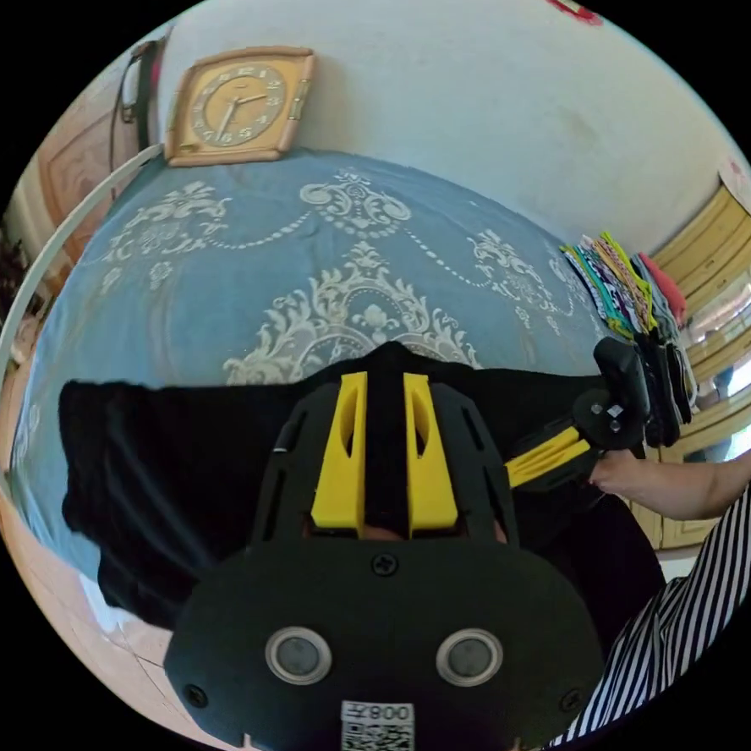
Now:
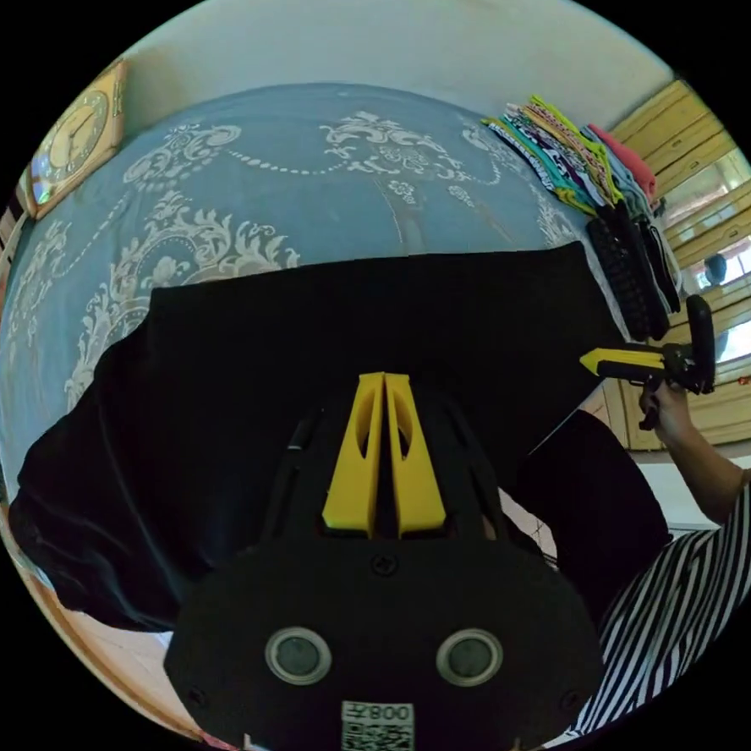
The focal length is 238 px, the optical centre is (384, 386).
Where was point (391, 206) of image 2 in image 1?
[519, 329]
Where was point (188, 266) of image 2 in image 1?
[398, 325]
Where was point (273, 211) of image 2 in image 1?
[454, 309]
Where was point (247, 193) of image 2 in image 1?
[433, 282]
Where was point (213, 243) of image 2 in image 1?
[416, 315]
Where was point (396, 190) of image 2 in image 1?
[519, 315]
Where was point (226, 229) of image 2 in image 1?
[424, 308]
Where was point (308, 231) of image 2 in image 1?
[477, 334]
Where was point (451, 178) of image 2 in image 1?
[546, 308]
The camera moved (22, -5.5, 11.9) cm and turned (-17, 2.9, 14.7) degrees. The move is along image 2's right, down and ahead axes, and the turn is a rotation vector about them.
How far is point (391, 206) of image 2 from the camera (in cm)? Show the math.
Same point in image 1: (519, 329)
Lens distortion: too large to triangulate
Depth by eye ≈ 32.5 cm
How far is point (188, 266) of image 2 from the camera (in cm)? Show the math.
Same point in image 1: (398, 325)
Lens distortion: too large to triangulate
Depth by eye ≈ 22.5 cm
